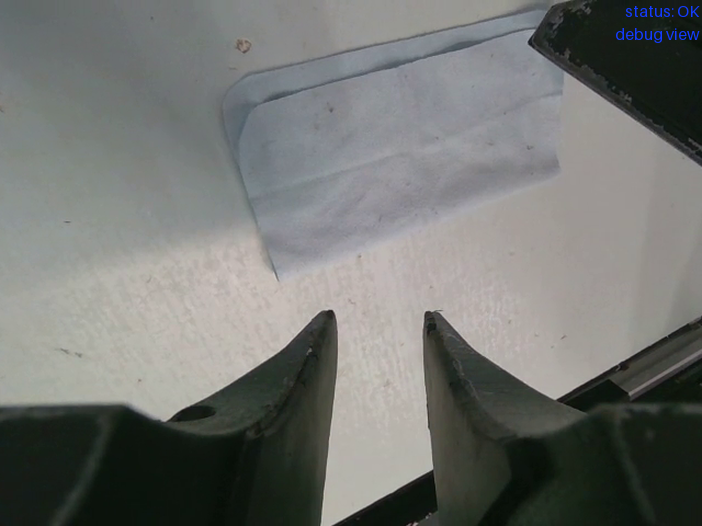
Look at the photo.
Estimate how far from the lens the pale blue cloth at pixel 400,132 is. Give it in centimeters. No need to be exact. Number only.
18

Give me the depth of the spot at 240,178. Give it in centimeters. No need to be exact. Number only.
16

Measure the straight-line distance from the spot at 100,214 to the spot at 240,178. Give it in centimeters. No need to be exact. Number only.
4

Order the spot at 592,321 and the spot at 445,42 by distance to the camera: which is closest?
spot at 445,42

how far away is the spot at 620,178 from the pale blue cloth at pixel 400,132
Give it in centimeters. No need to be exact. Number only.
13

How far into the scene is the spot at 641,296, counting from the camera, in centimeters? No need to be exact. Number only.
29

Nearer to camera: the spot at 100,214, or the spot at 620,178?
spot at 100,214

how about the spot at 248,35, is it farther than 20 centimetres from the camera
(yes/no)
No.

